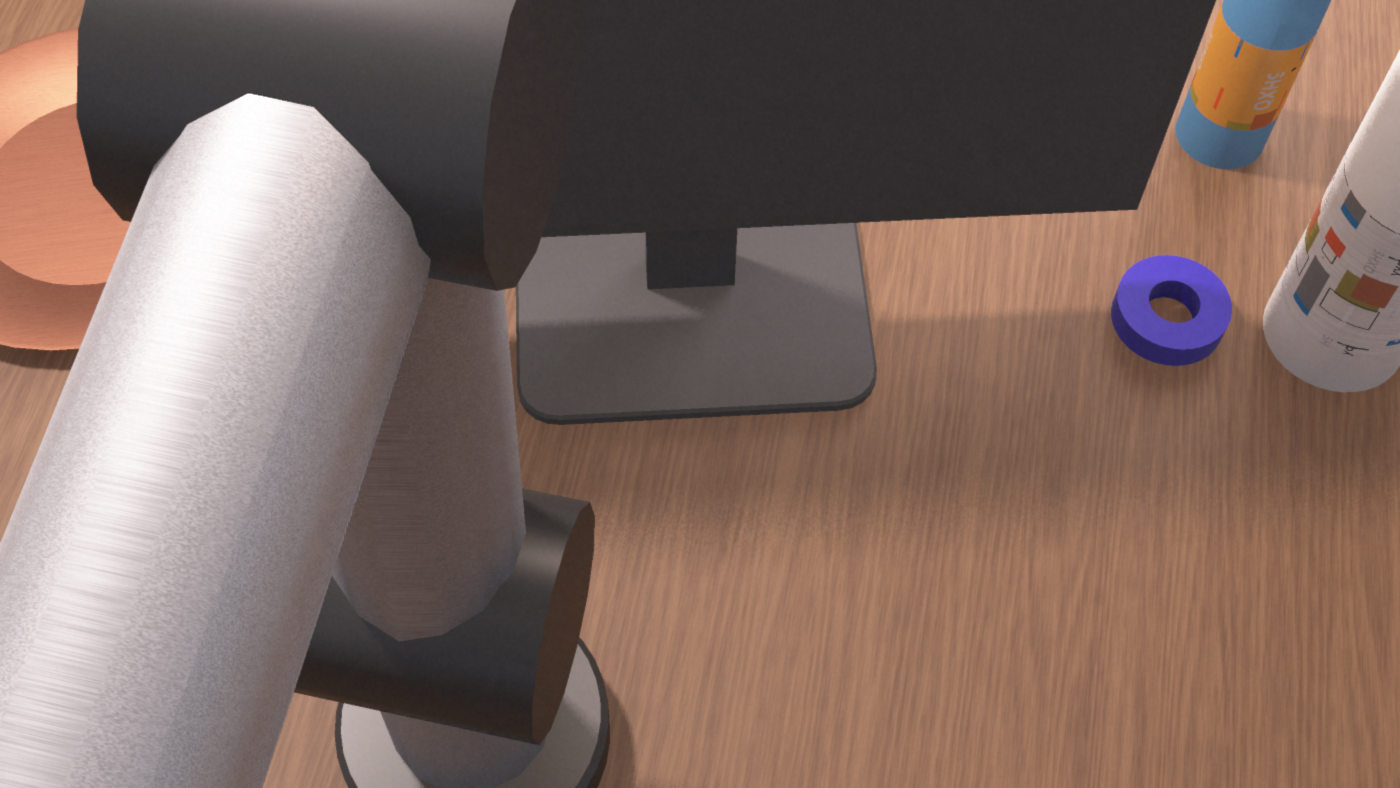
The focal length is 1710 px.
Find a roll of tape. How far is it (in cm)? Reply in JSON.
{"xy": [1161, 332], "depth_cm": 105.1}
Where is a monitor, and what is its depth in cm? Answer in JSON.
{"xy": [810, 150], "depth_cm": 95.2}
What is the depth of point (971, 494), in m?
1.013
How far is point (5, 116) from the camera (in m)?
1.143
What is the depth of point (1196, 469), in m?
1.023
